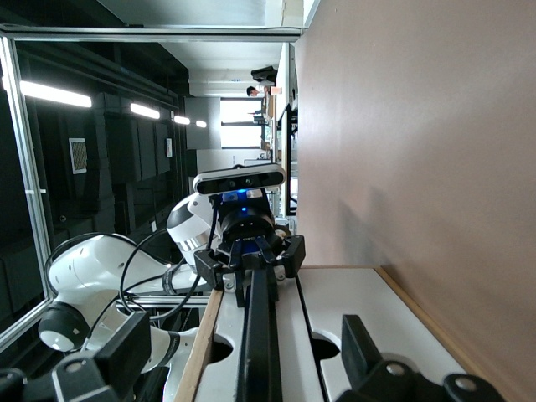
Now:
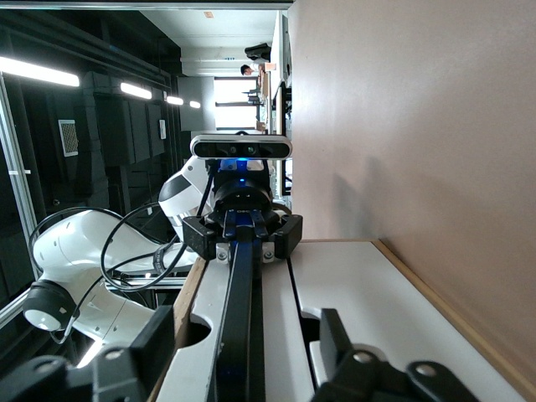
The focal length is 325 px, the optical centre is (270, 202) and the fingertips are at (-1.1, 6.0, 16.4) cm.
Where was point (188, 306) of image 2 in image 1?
[212, 326]
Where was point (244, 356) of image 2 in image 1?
[266, 370]
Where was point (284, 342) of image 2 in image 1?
[296, 360]
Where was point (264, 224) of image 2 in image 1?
[270, 249]
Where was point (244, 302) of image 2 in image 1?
[264, 324]
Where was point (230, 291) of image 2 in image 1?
[252, 314]
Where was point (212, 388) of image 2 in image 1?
[240, 397]
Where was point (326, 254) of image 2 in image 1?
[330, 279]
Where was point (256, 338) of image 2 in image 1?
[274, 356]
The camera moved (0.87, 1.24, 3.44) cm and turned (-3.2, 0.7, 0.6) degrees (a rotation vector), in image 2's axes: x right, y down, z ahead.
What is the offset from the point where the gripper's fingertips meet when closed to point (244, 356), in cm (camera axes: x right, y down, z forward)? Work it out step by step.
In image 1: (266, 370)
Lens distortion: small
With the camera's turn undone = (266, 370) rotated by (3.2, -0.7, -0.6) degrees = (264, 348)
Parallax in x = 264 − 244 = 20 px
Pixels from centre = 264 − 270 = -6 px
Depth = (focal length × move right − pixels from centre × move ahead) / parallax = (325 × 0.87 − (-6) × 3.44) / 20 = (282.75 − (-20.64)) / 20 = 303.39 / 20 = 15.2 cm
Right of the camera = (x − centre x) × depth / focal length = (244 − 270) × 15.2 / 325 = -1.2 cm
Down from the camera = (y − centre y) × depth / focal length = (356 − 202) × 15.2 / 325 = 7.2 cm
From the fingertips = (right, down, depth) − fingertips = (-1.2, 7.2, 15.2) − (-1.1, 6.0, 16.4) = (-0.1, 1.2, -1.2) cm
Would the fingertips close on that exact spot? maybe
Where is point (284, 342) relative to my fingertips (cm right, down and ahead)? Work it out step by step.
In image 1: (296, 360)
Lens distortion: small
With the camera's turn undone = (296, 360) rotated by (3.2, -0.7, -0.6) degrees = (293, 338)
Parallax in x = 293 − 284 = 9 px, too small to triangulate
Depth ≈ 19.9 cm
Right of the camera = (x − centre x) × depth / focal length = (284 − 270) × 19.9 / 325 = 0.9 cm
Down from the camera = (y − centre y) × depth / focal length = (342 − 202) × 19.9 / 325 = 8.6 cm
From the fingertips = (right, down, depth) − fingertips = (0.9, 8.6, 19.9) − (-1.1, 6.0, 16.4) = (2.0, 2.6, 3.5) cm
Would the fingertips close on that exact spot? no
